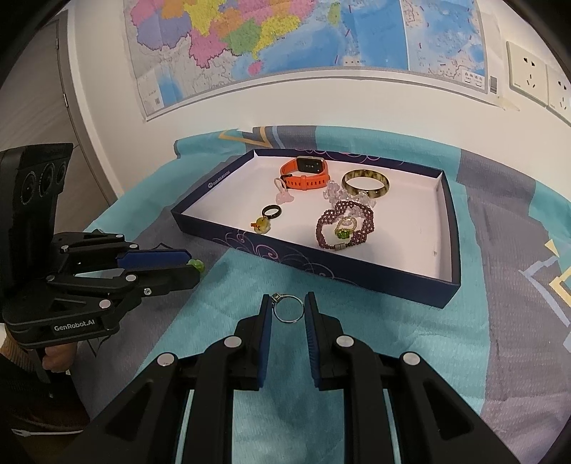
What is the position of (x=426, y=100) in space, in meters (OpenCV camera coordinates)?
(0.215, -0.227, 0.229)

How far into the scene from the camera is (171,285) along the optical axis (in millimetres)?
129

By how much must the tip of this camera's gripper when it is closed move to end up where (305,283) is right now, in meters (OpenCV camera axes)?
(0.014, -0.007, 0.047)

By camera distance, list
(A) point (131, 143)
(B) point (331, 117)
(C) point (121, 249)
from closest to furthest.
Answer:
(C) point (121, 249) → (B) point (331, 117) → (A) point (131, 143)

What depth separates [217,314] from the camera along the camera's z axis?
16.7cm

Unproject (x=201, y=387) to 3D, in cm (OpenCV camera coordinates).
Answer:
(-2.7, 4.4, 5.4)

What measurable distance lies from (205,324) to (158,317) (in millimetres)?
53

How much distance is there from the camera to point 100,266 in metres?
0.128

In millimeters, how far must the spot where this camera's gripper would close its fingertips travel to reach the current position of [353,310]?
54

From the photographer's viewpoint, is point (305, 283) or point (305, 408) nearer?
point (305, 408)

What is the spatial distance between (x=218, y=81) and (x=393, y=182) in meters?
0.423

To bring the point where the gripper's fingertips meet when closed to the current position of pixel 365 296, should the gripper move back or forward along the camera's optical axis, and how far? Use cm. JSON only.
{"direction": "forward", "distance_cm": 2.7}

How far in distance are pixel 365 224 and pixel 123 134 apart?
1065 mm

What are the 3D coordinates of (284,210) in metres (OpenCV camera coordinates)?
(-0.002, -0.041, 0.248)

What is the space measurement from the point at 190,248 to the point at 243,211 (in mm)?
77

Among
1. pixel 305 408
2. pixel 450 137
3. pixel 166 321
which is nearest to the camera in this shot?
pixel 305 408

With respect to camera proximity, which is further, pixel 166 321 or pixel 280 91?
pixel 280 91

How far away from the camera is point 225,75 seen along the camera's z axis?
350 millimetres

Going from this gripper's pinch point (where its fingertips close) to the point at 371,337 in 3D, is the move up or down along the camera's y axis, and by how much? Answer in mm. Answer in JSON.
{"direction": "down", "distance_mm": 25}

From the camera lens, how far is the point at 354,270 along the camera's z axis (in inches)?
6.00

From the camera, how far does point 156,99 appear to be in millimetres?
471

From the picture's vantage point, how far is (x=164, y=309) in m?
0.176

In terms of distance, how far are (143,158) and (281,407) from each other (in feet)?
3.230

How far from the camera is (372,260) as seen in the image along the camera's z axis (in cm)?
17.9

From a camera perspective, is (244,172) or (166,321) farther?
(244,172)

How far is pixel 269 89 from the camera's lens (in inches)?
13.47

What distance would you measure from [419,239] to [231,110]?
455 millimetres
